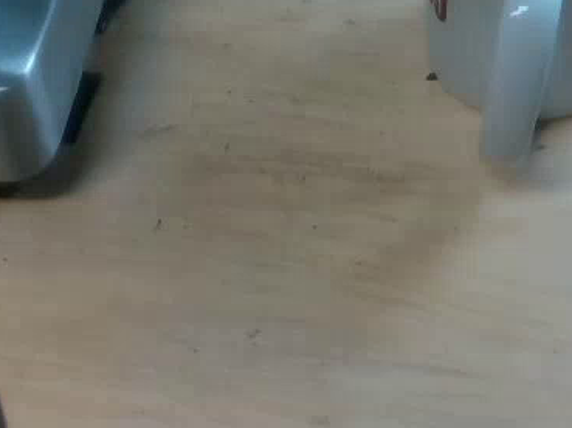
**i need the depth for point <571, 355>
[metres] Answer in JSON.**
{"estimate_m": 0.294}

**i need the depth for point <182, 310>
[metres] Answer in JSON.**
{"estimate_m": 0.319}

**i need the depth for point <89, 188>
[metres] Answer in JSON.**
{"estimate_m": 0.354}

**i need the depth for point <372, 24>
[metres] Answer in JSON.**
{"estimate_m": 0.387}

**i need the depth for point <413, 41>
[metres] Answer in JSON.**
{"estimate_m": 0.379}

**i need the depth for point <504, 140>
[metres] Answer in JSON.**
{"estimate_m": 0.296}

